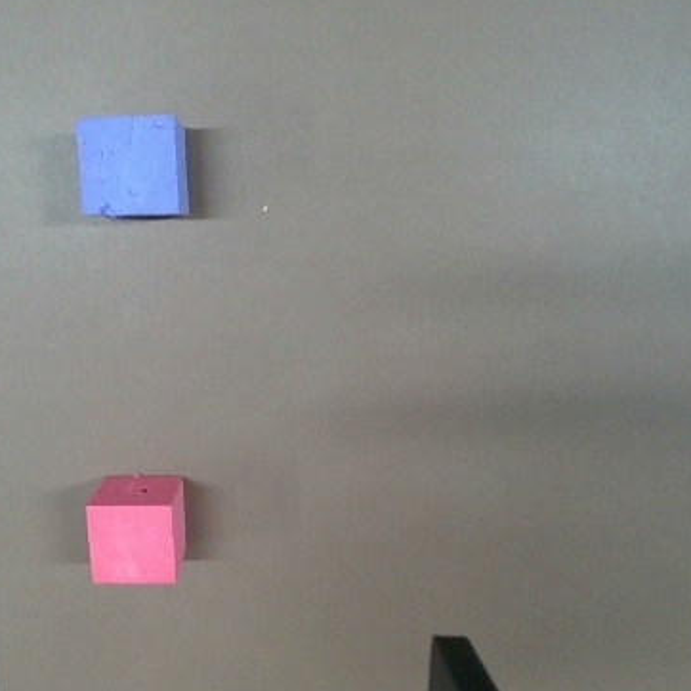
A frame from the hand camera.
Question: Would shifting the gripper slightly rightward, as seen by the camera, bring it nearer to the purple block at pixel <132, 155>?
Answer: no

Question: If the purple block at pixel <132, 155> were slid right in the camera's view with the gripper held still, would the two get closer?
Answer: yes

Question: Does a band rising from the image's bottom edge touch the red block at pixel <136, 512> before it touches the purple block at pixel <132, 155>?
Answer: yes

